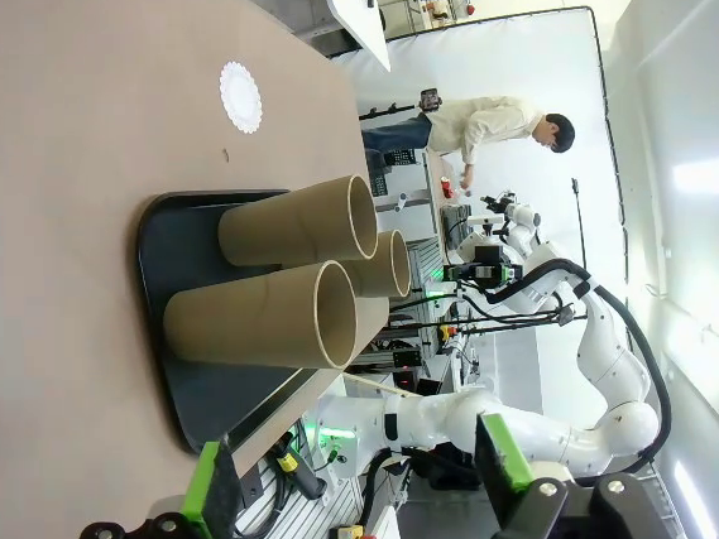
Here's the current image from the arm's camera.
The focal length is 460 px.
camera distance: the surface at 226,279 less than the surface at 204,486?
A: No B: Yes
A: No
What distance separates the cups seen at 272,230 from the camera?
A: 84.8 cm B: 44.5 cm C: 23.3 cm D: 12.2 cm
B: 44.5 cm
How far off is the surface at 538,183 from whoever took this picture?
A: 320.0 cm B: 150.8 cm C: 679.1 cm D: 1441.2 cm
A: 320.0 cm
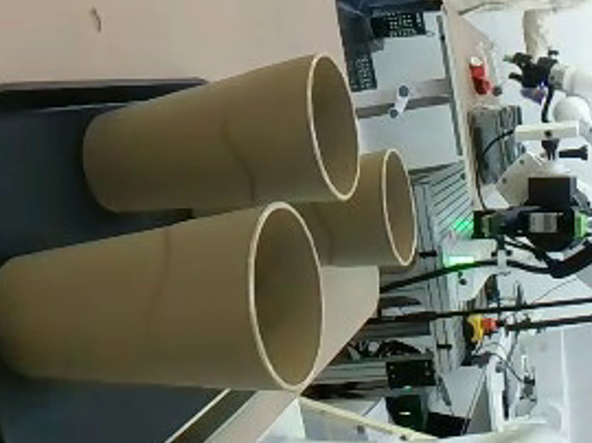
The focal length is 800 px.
camera distance: the surface at 108,200 less than the cups seen at 169,305?
A: Yes B: No
B: No
What distance separates the surface at 141,139 from the camera?
A: 45.7 cm B: 11.3 cm C: 22.8 cm D: 5.6 cm
A: 45.7 cm
How far off is the surface at 343,93 from whoever took this picture?
A: 34.2 cm B: 48.4 cm C: 68.4 cm
B: 48.4 cm
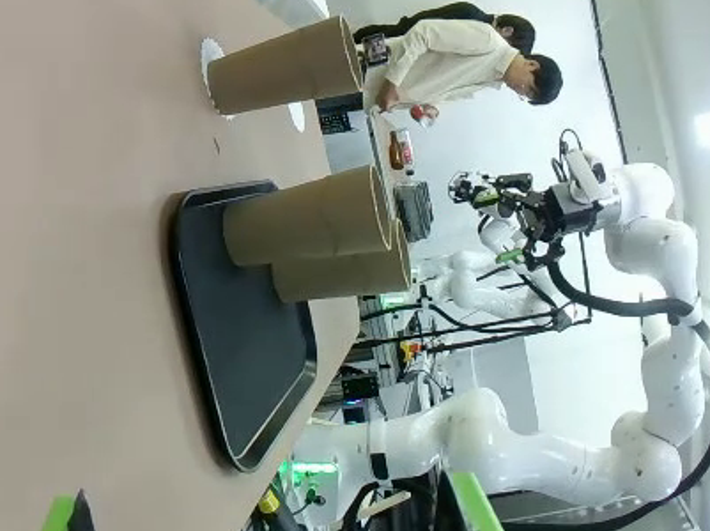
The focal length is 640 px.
camera distance: the surface at 282,135 less than the surface at 0,335?
A: No B: Yes
A: No
What distance separates the surface at 592,397 from the camera?
A: 358.6 cm B: 204.4 cm
A: 358.6 cm
How far off is the surface at 447,146 from whoever took this picture?
A: 212.9 cm B: 127.2 cm C: 356.5 cm D: 596.8 cm
C: 356.5 cm
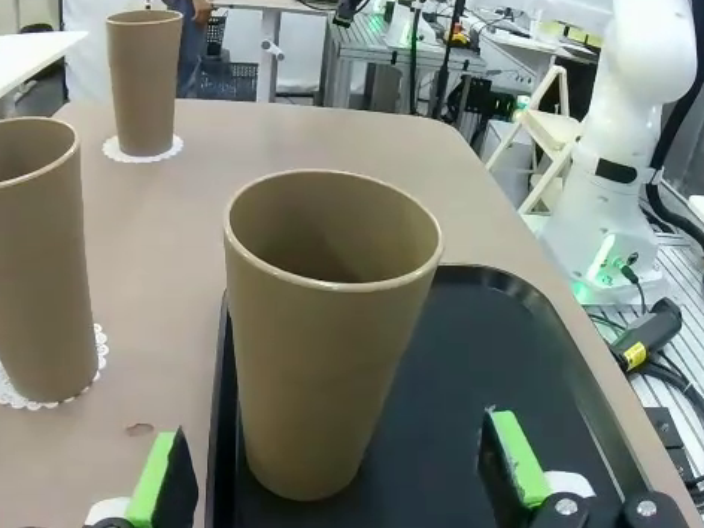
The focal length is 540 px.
camera distance: the tray seen at 589,381 less than the surface at 539,111?
A: No B: Yes
B: Yes
What distance separates the surface at 554,466 from the camera?
A: 30.5 cm B: 14.2 cm
A: 30.5 cm
How far off is the surface at 225,352 from whoever took this picture?
A: 18.1 cm B: 35.1 cm
B: 35.1 cm
